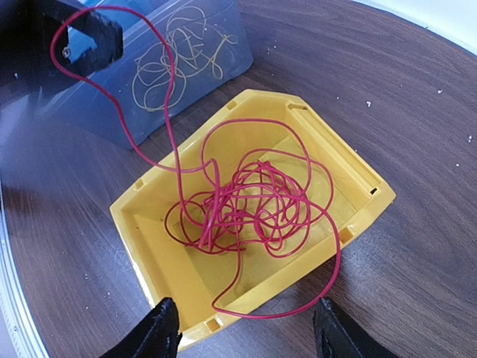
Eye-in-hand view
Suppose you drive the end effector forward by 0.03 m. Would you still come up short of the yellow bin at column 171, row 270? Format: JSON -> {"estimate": true}
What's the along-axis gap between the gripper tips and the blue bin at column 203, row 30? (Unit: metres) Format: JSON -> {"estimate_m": 0.174}
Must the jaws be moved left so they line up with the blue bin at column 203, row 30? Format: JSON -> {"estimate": true}
